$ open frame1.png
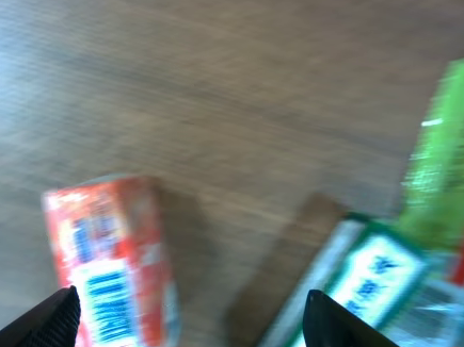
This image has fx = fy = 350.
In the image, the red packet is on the left.
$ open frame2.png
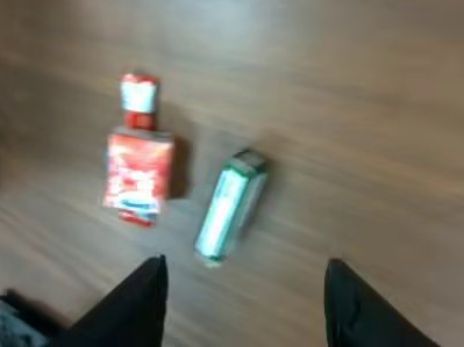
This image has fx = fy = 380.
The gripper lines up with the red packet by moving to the left.
